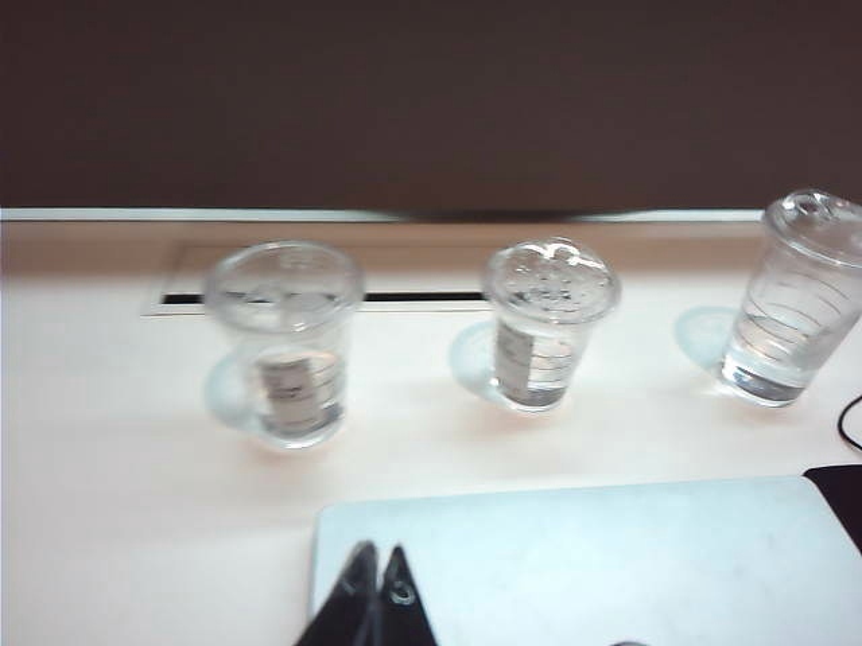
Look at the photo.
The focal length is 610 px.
Query: Tool tip moves 20 cm along its heading. Still short of the cup seen at (800, 308) afterwards?
Result: Yes.
Query: Relative to the hand, does the cup seen at (800, 308) fall on the left or right?
Result: right
